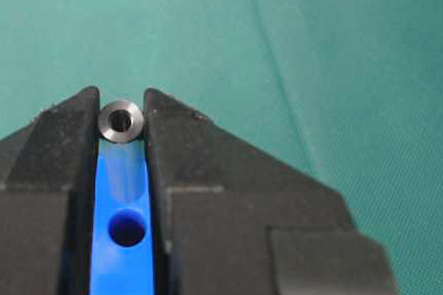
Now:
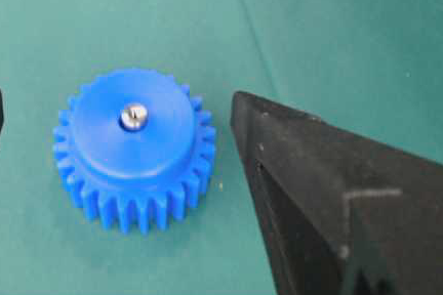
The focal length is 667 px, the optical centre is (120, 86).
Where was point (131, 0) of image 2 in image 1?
[126, 31]
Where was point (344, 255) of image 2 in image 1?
on the gripper
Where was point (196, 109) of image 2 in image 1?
hidden
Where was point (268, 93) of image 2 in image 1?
[298, 158]
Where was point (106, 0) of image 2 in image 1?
[94, 31]
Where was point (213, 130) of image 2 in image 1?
hidden
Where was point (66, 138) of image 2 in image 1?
hidden
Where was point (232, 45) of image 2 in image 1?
[252, 92]
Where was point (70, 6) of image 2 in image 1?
[49, 39]
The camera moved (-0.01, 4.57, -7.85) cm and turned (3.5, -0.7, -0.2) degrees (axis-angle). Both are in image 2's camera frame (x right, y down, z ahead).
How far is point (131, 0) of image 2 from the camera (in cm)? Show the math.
Same point in image 1: (126, 31)
Lens distortion: small
Corrected for the turn = (126, 31) rotated by (-3.5, 0.7, 0.2) degrees = (134, 72)
Parallax in y = 72 - 0 = 72 px
Pixels from centre = 72 - 86 = -14 px
Depth = (focal length * move down - pixels from centre * move ahead) / parallax = (667 * 4.57 - (-14) * (-7.85)) / 72 = (3048.19 - 109.9) / 72 = 2938.29 / 72 = 40.8 cm
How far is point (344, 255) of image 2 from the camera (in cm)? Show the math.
Same point in image 1: it moves with the camera, so can't triangulate
Depth ≈ 9.6 cm
